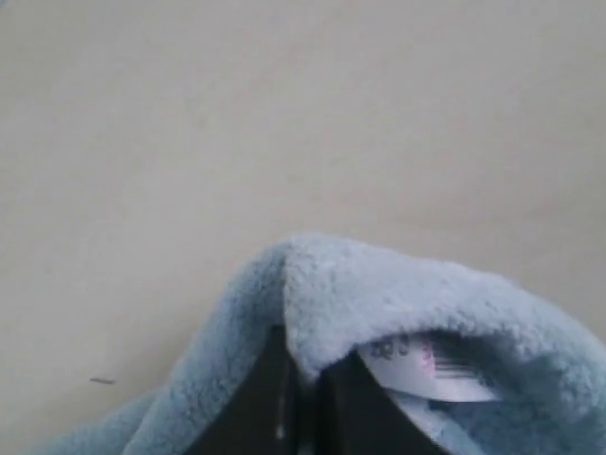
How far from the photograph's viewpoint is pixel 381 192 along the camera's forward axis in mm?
166

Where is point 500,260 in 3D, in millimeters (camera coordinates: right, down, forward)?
(51, 8, 144)

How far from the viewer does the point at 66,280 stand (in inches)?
10.26

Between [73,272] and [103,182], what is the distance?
0.044 meters

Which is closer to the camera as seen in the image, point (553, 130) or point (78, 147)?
point (553, 130)

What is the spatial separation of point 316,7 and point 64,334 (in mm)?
182

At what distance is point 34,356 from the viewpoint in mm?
271

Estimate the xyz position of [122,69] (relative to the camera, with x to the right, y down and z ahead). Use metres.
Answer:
(-0.081, -0.071, 0.250)

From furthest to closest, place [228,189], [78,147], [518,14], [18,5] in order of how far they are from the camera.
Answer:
[18,5], [78,147], [228,189], [518,14]

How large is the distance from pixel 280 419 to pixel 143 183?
17.2cm

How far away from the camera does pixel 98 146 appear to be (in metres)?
0.256

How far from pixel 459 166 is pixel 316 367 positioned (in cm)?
7.9

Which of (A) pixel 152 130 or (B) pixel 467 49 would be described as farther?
(A) pixel 152 130

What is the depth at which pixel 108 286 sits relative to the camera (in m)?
0.241

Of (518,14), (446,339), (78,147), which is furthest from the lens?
(78,147)

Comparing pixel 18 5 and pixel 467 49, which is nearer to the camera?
pixel 467 49

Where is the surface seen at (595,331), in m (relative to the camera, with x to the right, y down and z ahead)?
(0.067, 0.024, 0.130)

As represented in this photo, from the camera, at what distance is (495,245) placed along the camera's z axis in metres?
0.144

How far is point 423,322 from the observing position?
11.5 cm

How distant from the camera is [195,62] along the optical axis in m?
0.221

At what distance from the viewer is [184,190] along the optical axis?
21.9cm
